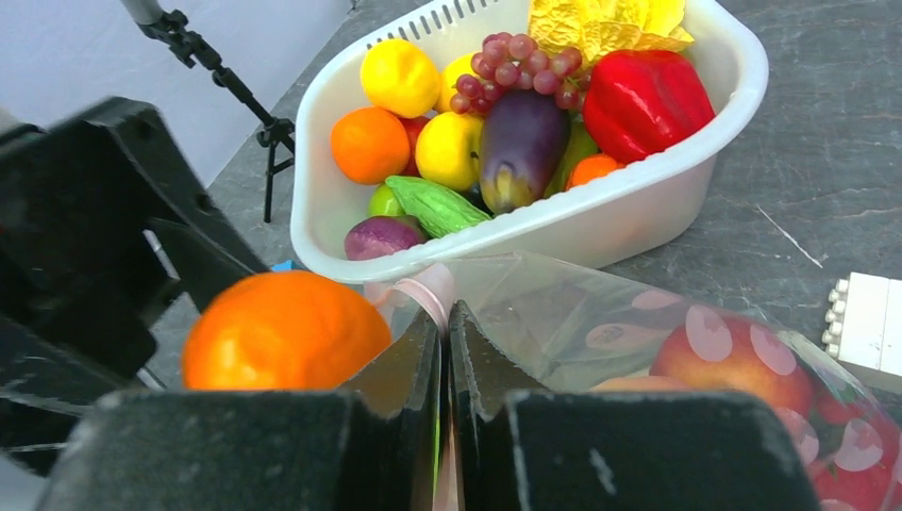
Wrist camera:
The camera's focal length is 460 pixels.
To close the gap between the orange at 370,143 and the red pepper at 647,109 by moving only the red pepper at 647,109, which way should the arm slide it in the image, right or left?
A) right
B) left
B) left
In Hebrew reading order, which of the orange at 370,143 or the red pepper at 647,109 would be read first?
A) the red pepper
B) the orange
A) the red pepper
